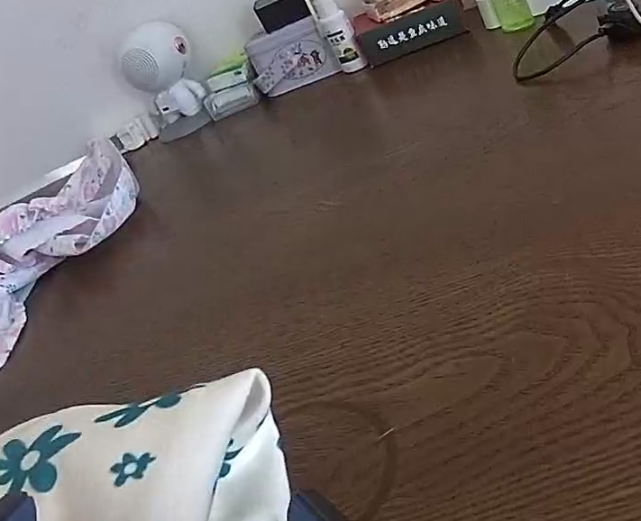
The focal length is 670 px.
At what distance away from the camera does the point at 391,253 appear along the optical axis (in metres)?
0.349

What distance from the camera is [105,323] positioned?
42.2cm

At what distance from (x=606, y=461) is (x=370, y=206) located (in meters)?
0.236

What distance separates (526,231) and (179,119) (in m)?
0.523

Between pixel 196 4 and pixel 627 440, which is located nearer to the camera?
pixel 627 440

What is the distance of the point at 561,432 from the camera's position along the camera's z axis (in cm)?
21.2

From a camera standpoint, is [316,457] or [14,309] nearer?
[316,457]

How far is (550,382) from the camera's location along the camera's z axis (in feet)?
0.764

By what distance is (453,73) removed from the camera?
0.537 m

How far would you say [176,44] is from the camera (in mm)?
706

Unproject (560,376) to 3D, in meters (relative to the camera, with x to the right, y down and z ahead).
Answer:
(0.089, 0.039, 0.233)

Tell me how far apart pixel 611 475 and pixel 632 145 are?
0.211 metres

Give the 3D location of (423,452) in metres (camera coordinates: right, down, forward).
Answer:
(0.038, 0.066, 0.229)

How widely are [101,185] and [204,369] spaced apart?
0.333 m

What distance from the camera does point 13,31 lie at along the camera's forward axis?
76.5cm

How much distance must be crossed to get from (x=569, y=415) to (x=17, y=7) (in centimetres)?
79.2

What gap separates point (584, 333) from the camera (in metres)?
0.245

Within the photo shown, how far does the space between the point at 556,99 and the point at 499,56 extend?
12.0cm

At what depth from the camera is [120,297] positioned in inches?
17.58

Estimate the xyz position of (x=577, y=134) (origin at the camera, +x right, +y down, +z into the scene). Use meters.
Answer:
(0.153, -0.075, 0.373)

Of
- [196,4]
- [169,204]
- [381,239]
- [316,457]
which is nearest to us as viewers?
[316,457]

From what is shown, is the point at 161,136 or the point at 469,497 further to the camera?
the point at 161,136

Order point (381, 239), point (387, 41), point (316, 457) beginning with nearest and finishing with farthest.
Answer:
point (316, 457)
point (381, 239)
point (387, 41)
